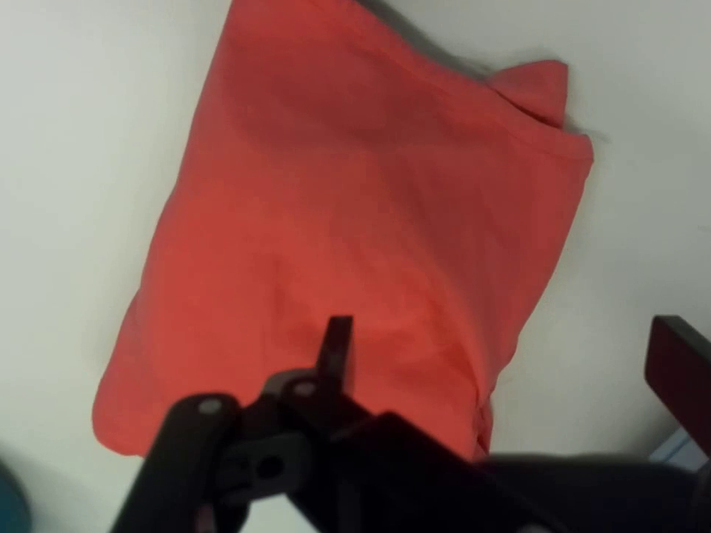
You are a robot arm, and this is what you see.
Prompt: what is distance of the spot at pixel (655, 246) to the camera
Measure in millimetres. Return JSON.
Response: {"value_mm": 291}

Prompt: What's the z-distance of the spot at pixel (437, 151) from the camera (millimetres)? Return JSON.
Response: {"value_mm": 248}

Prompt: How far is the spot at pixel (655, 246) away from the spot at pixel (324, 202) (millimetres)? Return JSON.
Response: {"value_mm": 187}

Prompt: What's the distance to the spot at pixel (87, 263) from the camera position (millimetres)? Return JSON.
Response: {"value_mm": 326}

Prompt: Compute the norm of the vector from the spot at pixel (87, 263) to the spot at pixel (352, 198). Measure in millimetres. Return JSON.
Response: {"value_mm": 177}

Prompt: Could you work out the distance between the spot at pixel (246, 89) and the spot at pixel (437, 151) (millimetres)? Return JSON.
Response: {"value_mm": 91}

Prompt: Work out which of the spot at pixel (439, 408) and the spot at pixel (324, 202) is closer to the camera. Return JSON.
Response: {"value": "spot at pixel (324, 202)"}

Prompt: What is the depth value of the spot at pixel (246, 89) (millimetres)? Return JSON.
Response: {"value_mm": 252}

